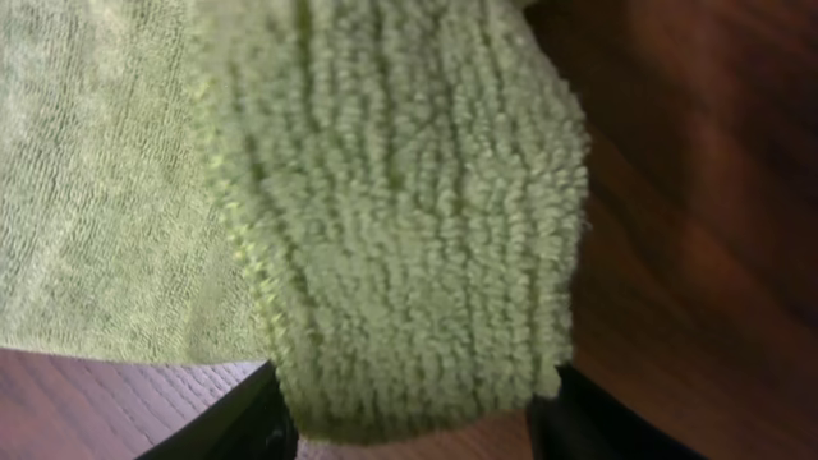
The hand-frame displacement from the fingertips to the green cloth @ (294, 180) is 1 inch left, 2 inches up and 0 inches back.
